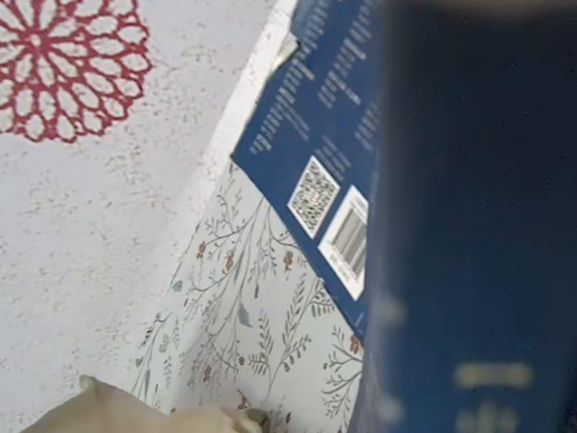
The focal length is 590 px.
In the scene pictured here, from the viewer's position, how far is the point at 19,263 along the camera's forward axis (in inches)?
26.64

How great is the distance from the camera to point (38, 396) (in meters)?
0.77

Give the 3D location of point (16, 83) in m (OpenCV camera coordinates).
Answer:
(-0.219, -0.099, 0.590)

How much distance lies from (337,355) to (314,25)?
0.17 meters

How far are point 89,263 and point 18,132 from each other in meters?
0.14

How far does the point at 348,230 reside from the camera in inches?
9.40

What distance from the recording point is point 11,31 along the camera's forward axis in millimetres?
568

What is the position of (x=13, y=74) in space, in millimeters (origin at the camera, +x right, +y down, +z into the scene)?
(-219, -106, 585)

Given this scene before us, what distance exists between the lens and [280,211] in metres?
0.28

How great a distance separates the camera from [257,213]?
0.51 meters

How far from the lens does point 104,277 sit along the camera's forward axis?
0.70 meters

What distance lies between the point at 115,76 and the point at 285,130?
0.36 metres

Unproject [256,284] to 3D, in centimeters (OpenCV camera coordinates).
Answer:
(-2.0, 5.1, 48.0)

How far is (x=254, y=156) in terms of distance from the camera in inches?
11.83

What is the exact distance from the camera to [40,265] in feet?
2.23
